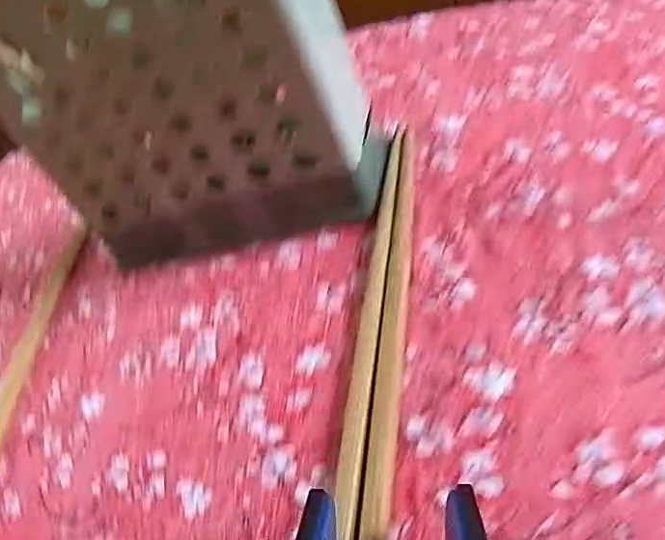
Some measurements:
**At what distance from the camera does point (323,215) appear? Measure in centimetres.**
About 23 cm from the camera.

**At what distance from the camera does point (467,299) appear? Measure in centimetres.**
About 18 cm from the camera.

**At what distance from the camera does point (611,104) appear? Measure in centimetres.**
About 23 cm from the camera.

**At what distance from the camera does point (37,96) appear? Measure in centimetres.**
About 20 cm from the camera.

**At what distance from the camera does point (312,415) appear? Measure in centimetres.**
About 17 cm from the camera.

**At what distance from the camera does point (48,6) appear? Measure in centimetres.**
About 17 cm from the camera.

